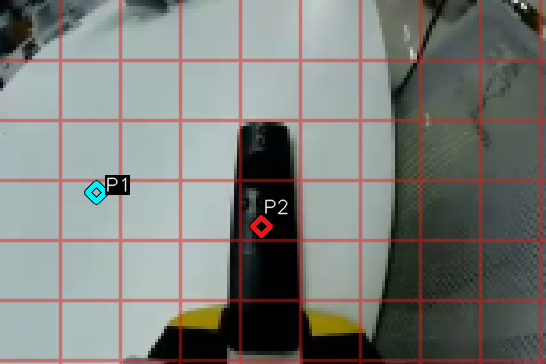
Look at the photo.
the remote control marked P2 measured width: 1.4 inches
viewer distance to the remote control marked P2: 4.9 inches
